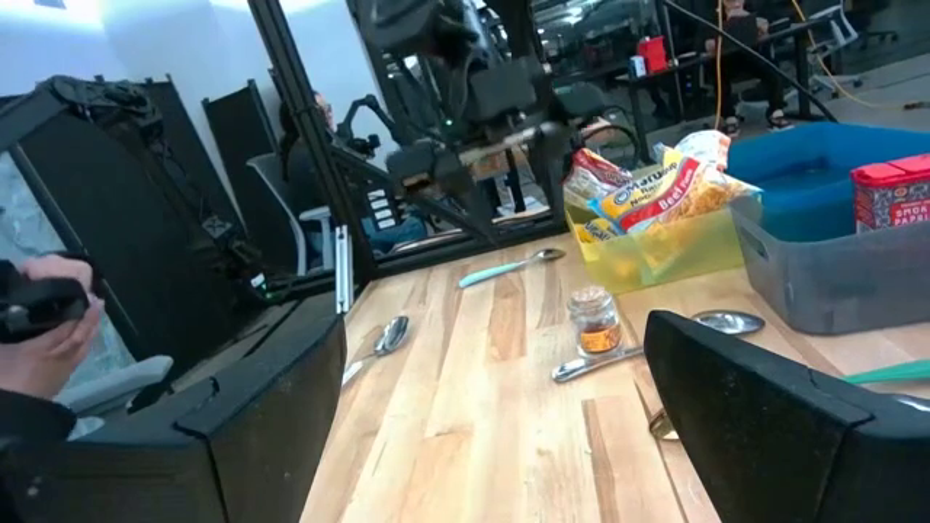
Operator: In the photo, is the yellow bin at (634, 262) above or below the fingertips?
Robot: above
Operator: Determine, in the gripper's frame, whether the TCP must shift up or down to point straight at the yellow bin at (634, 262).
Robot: down
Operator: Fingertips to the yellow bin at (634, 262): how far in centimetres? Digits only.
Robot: 42.6
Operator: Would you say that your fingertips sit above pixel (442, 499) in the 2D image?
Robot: yes
